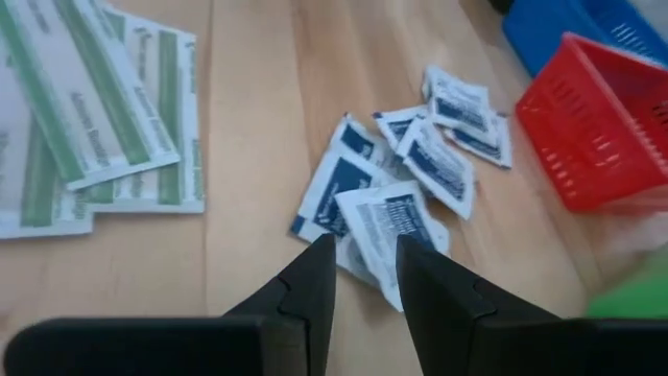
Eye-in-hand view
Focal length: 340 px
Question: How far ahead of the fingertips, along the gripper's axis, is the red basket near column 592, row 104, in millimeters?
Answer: about 110mm

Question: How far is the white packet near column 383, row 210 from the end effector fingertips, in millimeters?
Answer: about 44mm

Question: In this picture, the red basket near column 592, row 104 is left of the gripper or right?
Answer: right

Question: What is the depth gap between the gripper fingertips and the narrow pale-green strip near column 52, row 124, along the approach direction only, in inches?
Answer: about 0.6in

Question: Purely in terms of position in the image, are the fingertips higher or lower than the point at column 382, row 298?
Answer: higher

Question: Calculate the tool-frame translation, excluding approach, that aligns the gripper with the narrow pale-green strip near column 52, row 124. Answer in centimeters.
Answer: left: 10.5cm; up: 3.6cm

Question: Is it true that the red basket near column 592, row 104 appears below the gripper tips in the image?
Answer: no

